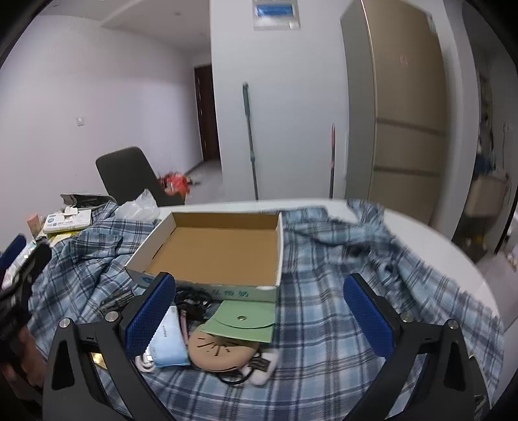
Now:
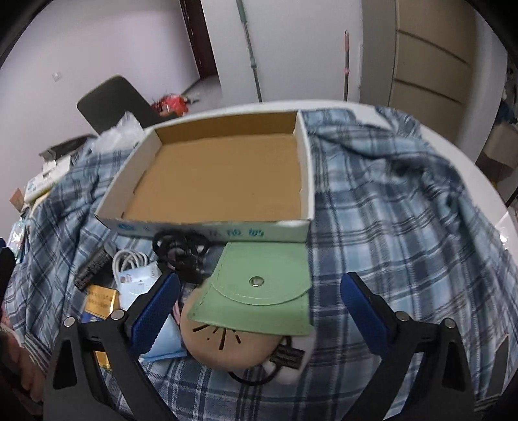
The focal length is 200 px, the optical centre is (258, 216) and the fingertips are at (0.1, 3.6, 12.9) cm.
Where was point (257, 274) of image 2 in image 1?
[242, 315]
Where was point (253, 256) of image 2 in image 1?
[241, 307]
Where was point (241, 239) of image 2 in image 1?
[233, 298]
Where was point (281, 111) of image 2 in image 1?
[268, 213]
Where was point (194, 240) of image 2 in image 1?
[201, 297]
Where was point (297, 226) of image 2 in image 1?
[270, 290]
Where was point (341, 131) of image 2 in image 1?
[310, 227]
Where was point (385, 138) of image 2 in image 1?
[342, 230]
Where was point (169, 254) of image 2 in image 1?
[184, 302]
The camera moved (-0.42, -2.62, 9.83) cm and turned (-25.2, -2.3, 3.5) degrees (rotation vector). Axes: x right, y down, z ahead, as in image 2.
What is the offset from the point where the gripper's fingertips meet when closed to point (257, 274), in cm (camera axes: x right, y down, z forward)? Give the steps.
Same point in image 1: (242, 315)
Lens distortion: too large to triangulate
Estimated depth: about 13.6 cm
Right of the camera: about 0.0 cm
Down from the camera: about 4.1 cm
From the fingertips = (right, down, depth) - fingertips = (0.0, 4.1, 13.6) - (0.1, 3.6, 12.9) = (-0.1, 0.5, 0.7) cm
Between the fingers? maybe
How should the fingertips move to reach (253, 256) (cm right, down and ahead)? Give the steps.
Same point in image 1: (241, 307)
Lens distortion: too large to triangulate
Estimated depth: about 15.6 cm
Right of the camera = (x - centre x) * depth / focal length = (253 - 258) * 15.6 / 200 = -0.4 cm
Down from the camera = (y - centre y) * depth / focal length = (256 - 216) * 15.6 / 200 = 3.1 cm
From the fingertips = (right, down, depth) - fingertips = (-0.4, 3.1, 15.6) - (0.1, 3.6, 12.9) = (-0.5, -0.5, 2.7) cm
Between the fingers? no
